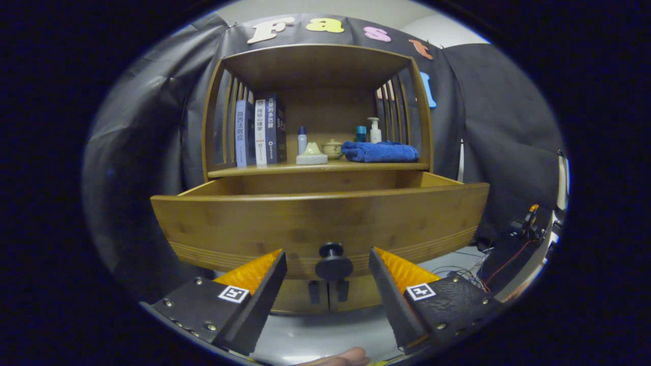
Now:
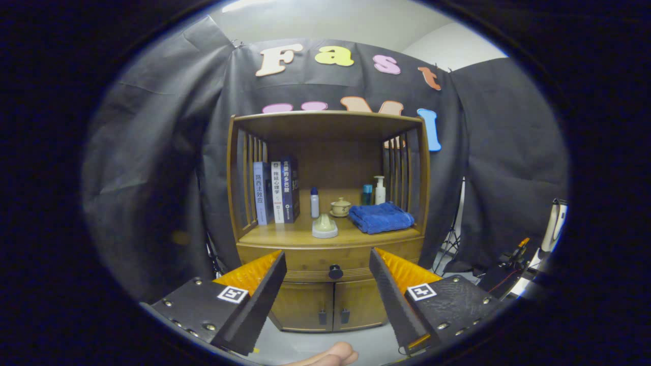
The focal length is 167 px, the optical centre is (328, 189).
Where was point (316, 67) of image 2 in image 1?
[307, 34]
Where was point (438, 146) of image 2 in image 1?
[434, 103]
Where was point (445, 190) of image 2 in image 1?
[443, 148]
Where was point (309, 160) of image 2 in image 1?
[298, 106]
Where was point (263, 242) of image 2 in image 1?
[240, 172]
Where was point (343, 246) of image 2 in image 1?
[334, 169]
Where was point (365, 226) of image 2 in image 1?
[361, 153]
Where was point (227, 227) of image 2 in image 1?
hidden
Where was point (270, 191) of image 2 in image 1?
[253, 130]
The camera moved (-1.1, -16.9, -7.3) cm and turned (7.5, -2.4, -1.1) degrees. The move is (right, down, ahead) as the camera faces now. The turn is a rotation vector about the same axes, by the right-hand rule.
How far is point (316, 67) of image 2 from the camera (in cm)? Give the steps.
In image 1: (307, 34)
Lens distortion: too large to triangulate
Estimated depth ≈ 67.3 cm
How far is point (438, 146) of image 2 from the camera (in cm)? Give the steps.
In image 1: (434, 103)
Lens distortion: too large to triangulate
Estimated depth ≈ 81.7 cm
